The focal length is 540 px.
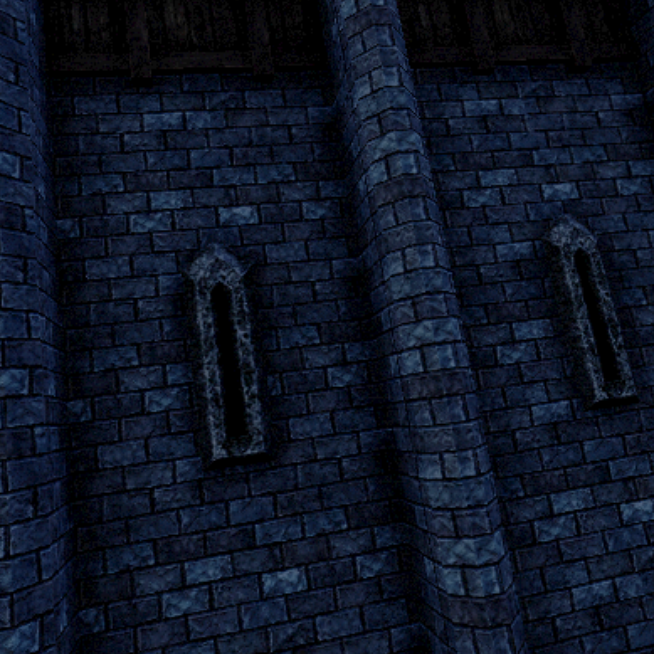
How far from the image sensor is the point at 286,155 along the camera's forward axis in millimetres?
4843

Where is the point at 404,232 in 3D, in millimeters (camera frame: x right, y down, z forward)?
(577, -721, 4085)

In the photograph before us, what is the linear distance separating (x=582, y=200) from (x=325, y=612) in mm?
4435

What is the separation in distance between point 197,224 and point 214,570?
2.78 metres

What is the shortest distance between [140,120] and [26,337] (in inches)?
89.0

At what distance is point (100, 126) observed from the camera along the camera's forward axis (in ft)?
14.8

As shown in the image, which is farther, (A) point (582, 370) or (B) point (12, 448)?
(A) point (582, 370)

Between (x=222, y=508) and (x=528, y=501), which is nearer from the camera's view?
(x=222, y=508)

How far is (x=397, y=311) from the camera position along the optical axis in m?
4.09

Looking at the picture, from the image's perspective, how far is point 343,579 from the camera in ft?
14.2

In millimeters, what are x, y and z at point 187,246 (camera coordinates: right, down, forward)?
(-1196, -697, 4499)

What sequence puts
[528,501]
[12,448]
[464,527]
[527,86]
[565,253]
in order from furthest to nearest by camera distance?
[527,86] > [565,253] > [528,501] > [464,527] > [12,448]

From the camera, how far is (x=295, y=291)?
183 inches

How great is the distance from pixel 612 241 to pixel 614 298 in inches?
22.8

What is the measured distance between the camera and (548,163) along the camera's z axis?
5424mm

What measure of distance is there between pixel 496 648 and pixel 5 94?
502cm

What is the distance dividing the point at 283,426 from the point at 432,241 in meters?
1.89

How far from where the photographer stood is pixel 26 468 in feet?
10.8

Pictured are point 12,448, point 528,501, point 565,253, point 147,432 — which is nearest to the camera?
point 12,448

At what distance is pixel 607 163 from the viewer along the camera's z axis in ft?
18.3

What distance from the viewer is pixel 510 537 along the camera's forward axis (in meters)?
4.67

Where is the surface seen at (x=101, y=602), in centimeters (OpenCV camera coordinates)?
(-165, 200, 392)

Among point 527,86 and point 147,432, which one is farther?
point 527,86
